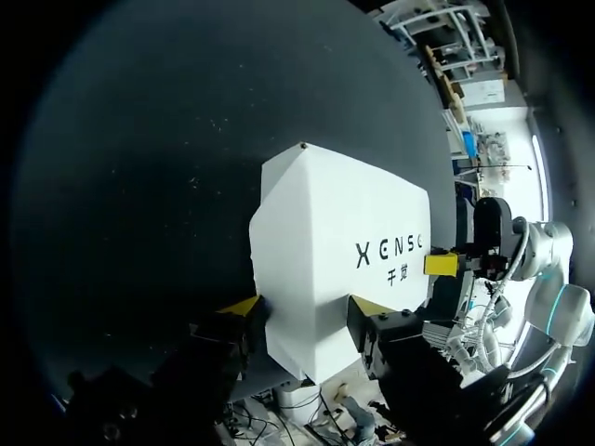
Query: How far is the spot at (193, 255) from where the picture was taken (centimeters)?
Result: Roughly 10 centimeters
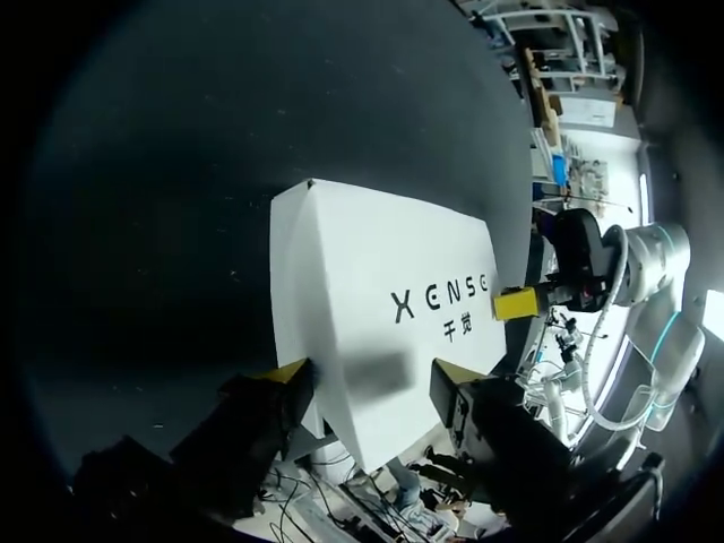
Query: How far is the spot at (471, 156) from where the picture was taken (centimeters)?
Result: Roughly 26 centimeters
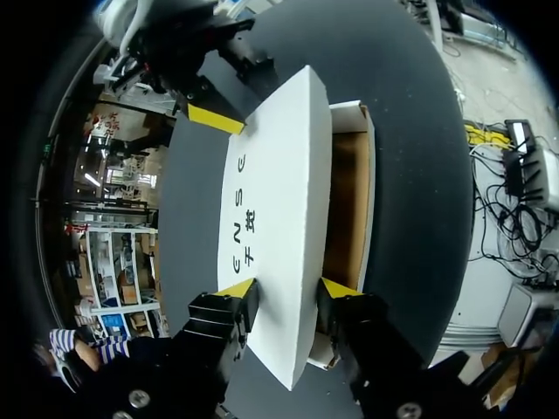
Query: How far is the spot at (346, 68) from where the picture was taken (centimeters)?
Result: Roughly 15 centimeters
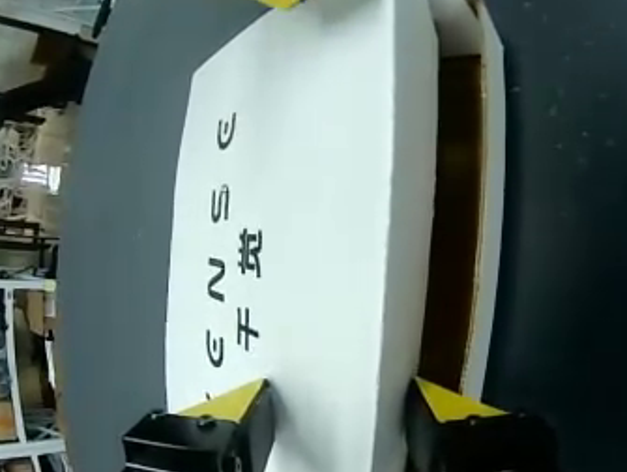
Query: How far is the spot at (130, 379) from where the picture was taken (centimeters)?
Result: Roughly 33 centimeters
